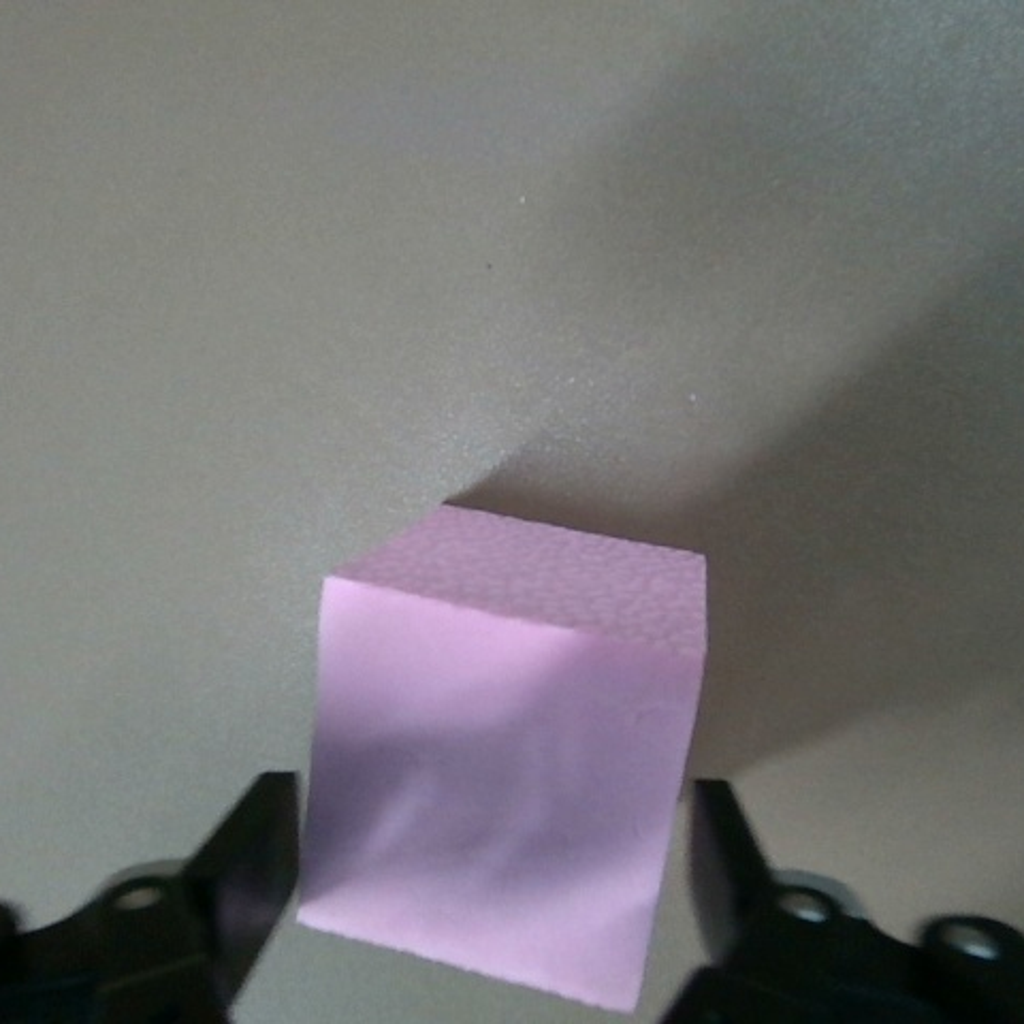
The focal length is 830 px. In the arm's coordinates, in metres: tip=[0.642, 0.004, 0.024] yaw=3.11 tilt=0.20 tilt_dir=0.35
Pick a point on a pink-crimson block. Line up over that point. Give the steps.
Pink-crimson block: at (508, 681)
Spot straight below the gripper: (494, 833)
Gap right in the picture ≈ 0.011 m
Gap up in the picture ≈ 0.043 m
Picture right, in the arm's axes = (cos(yaw), sin(yaw)) = (cos(3.11), sin(3.11)) = (-1.000, 0.032)
Picture up, in the arm's axes = (-sin(yaw), cos(yaw)) = (-0.032, -1.000)
Move = gap right × picture right + gap up × picture up = 0.011 × (-1.000, 0.032) + 0.043 × (-0.032, -1.000) = (-0.012, -0.043) m
Goal = tip + move = (0.642, 0.004) + (-0.012, -0.043) = (0.630, -0.039) m
Distance to move = √((-0.012)² + (-0.043)²) = 0.045 m
Lined up to begin with (within 0.02 m)? 0.045 ≥ 0.02, so no
